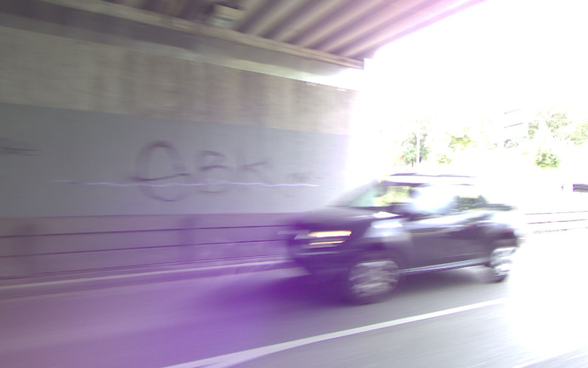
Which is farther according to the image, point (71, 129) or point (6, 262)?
point (71, 129)

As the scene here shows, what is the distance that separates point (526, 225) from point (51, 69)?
888cm

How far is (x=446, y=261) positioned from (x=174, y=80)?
6536 mm

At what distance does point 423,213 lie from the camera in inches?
222

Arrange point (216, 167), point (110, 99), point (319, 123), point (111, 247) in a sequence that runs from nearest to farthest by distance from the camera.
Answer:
1. point (111, 247)
2. point (110, 99)
3. point (216, 167)
4. point (319, 123)

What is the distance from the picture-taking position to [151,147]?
8.84 meters

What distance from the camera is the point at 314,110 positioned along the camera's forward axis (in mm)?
10688

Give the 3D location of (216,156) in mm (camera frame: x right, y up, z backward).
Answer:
(-1719, 601, -9498)

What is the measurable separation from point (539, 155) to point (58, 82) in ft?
187

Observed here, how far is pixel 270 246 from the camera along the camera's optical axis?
7.47 meters

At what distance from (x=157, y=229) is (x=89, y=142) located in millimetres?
2902

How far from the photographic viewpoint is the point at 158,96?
29.2ft

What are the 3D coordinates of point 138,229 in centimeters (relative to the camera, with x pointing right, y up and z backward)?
(-235, -67, -646)

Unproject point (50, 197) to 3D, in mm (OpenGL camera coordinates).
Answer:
(-4500, -253, -8009)

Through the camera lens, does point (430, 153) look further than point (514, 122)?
Yes

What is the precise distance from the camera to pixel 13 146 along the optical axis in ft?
25.4

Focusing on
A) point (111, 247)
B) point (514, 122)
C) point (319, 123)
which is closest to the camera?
point (111, 247)

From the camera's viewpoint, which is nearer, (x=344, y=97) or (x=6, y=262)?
(x=6, y=262)

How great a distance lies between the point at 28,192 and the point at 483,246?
8.02 meters

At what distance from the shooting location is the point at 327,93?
35.8 ft

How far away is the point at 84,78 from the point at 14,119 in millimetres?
1371

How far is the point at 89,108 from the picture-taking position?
8302 mm

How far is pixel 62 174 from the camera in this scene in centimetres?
811
